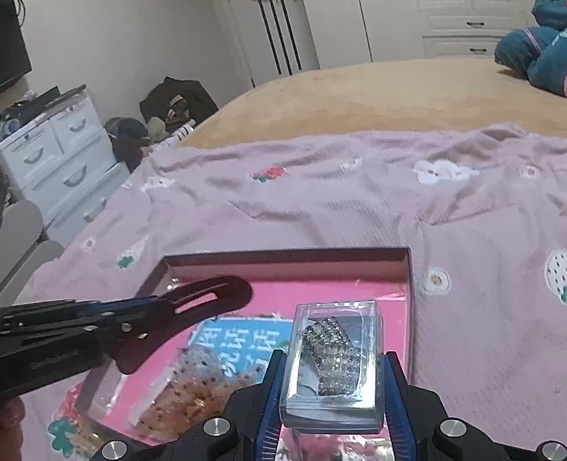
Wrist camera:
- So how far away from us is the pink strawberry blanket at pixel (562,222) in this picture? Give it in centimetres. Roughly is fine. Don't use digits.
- thirty centimetres
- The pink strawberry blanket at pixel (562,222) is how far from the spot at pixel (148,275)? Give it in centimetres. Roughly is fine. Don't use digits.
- fifty-three centimetres
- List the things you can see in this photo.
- There is a gripper, a clear plastic case, an open pink box, a pale patterned blanket, white drawers and some blue-green cushions or fabric.
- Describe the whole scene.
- A gripper with blue fingers is at a clear case with something silvery inside, in front of an open pink box with a dark rim. The box sits on a pale pinkish patterned blanket. White drawers and other furniture are in the background.
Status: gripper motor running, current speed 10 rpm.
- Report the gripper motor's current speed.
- 10 rpm
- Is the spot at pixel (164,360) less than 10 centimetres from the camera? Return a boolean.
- false
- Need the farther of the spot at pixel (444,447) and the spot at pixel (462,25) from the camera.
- the spot at pixel (462,25)
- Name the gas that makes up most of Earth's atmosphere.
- Nitrogen makes up most of Earth's atmosphere.
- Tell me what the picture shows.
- The picture shows a gripper with a clear case between its fingers, in front of an open box on a patterned blanket in a furnished room.
